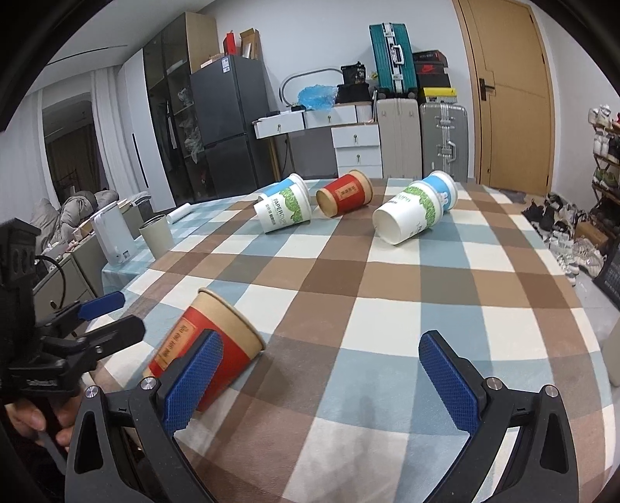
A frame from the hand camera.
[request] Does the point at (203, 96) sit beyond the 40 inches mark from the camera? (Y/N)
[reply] Y
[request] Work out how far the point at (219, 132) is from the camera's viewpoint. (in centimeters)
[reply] 220.4 centimeters
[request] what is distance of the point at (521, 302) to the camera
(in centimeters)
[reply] 19.0 centimeters
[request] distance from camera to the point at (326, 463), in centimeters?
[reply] 11.5 centimeters
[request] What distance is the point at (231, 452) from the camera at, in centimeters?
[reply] 12.4 centimeters
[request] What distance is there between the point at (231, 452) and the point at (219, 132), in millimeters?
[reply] 2873 millimeters
